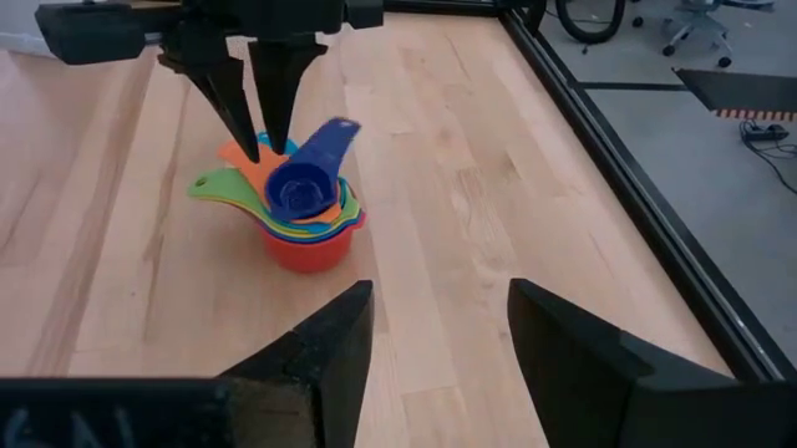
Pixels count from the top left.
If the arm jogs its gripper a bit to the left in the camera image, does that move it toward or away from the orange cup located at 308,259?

toward

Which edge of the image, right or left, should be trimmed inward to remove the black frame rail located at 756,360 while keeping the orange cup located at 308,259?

right

